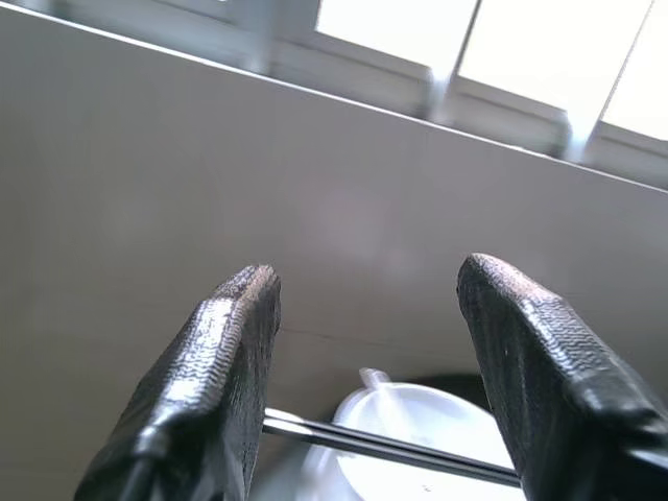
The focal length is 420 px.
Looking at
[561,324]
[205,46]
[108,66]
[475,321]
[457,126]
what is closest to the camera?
[561,324]

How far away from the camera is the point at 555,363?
61 mm

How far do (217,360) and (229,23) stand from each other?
0.418m

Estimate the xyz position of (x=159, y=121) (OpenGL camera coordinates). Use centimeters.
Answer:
(-14.3, 10.2, -34.6)

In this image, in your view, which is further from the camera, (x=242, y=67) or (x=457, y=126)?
(x=457, y=126)

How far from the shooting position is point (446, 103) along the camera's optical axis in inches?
17.87

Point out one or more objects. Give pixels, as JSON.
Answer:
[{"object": "thin rod", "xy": [397, 448]}]

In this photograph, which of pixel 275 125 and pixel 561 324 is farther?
pixel 275 125

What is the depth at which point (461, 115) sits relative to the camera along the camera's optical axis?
0.475 m

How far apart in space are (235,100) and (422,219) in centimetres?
20.2

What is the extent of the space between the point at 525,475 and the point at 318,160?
33.0 cm

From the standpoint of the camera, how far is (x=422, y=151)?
1.288 feet

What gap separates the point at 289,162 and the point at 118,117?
143 millimetres

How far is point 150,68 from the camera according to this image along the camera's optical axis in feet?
1.102

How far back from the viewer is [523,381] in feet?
0.229

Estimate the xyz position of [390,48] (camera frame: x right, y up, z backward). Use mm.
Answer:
(61, 208, -443)

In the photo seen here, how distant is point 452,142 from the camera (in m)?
0.395

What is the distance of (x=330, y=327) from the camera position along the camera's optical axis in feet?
1.397
